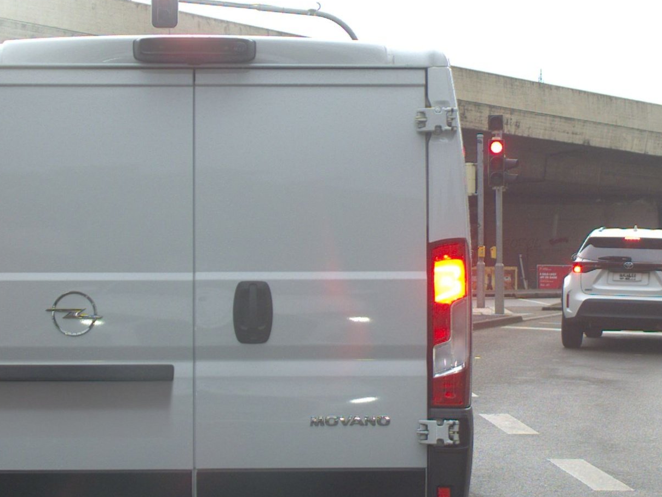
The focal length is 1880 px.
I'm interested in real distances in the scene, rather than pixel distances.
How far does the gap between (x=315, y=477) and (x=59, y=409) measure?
946 millimetres

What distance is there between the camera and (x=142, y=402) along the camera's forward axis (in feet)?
22.0

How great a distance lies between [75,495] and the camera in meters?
6.58

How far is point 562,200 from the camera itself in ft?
237

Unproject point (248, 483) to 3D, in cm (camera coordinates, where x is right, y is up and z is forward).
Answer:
(-29, -83, 668)

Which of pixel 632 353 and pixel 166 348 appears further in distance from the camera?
pixel 632 353

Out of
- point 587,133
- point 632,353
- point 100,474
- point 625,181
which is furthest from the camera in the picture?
point 625,181

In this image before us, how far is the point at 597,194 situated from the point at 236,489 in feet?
219

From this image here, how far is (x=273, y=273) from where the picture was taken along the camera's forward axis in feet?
21.9

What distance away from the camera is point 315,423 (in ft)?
21.9

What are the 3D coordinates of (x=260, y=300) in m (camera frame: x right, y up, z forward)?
(-0.25, -0.18, 6.71)

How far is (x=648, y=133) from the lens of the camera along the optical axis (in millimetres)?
62784

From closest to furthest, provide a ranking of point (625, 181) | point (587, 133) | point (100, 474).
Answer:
point (100, 474), point (587, 133), point (625, 181)

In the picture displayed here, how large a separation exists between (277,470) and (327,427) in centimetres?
23

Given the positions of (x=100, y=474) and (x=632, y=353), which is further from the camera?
(x=632, y=353)

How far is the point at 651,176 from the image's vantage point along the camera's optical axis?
68.3m

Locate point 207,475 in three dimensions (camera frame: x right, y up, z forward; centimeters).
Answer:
(-44, -80, 668)

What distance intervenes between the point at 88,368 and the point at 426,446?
4.05 feet

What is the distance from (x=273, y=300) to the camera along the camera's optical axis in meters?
6.70

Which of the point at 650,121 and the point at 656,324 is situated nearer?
the point at 656,324

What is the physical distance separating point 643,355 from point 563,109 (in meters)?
35.8

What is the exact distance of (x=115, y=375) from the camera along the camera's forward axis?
666 centimetres

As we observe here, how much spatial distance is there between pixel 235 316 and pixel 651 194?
66809mm
